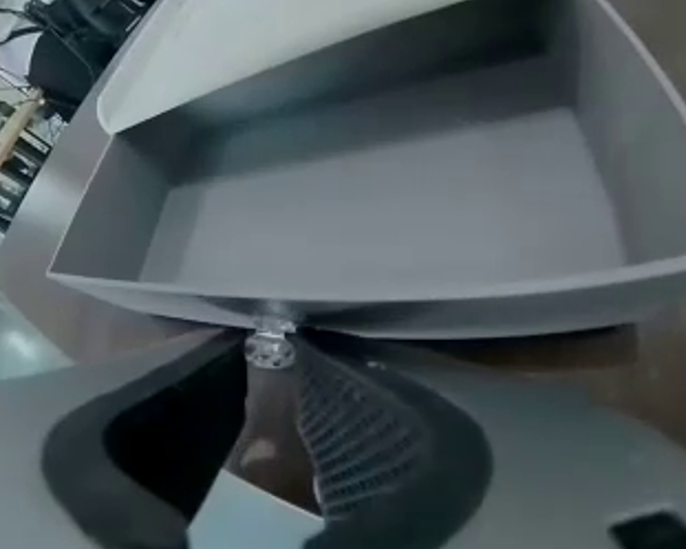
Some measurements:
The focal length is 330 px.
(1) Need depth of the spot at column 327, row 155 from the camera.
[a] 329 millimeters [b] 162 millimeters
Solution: b
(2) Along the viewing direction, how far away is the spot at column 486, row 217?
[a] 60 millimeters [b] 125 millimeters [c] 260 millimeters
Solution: b
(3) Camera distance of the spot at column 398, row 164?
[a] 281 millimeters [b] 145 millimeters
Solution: b
